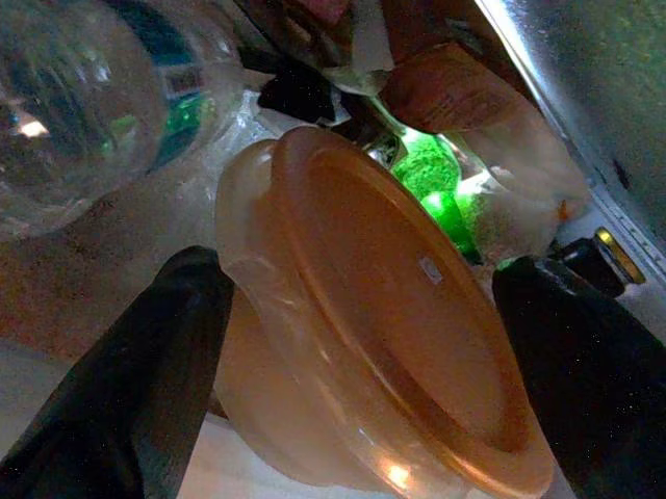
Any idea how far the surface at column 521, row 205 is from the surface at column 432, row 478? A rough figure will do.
Approx. 35cm.
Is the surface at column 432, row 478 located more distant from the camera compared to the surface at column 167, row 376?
Yes.
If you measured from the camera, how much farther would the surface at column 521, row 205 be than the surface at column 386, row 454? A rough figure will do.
Approx. 30cm.
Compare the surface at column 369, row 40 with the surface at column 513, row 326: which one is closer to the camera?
The surface at column 513, row 326.
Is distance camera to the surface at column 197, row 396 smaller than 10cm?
Yes.
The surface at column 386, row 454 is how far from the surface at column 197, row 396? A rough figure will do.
Approx. 4cm.
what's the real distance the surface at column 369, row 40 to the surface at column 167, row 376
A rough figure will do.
Approx. 27cm.
